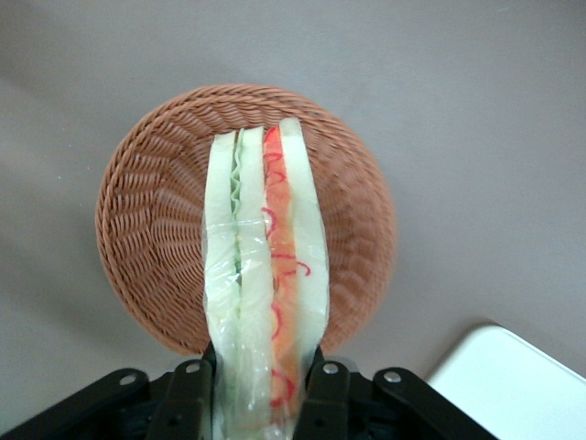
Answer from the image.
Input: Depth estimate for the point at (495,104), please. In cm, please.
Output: Around 35 centimetres.
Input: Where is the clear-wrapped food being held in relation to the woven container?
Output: The wrapped food is held above the woven container.
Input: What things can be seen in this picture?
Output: A wrapped sandwich, a round wicker basket, black gripper fingers and part of a white object with a rounded corner are in view on a grey surface.
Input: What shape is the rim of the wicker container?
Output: Round
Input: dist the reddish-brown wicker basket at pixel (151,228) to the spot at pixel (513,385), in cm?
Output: Around 47 centimetres.
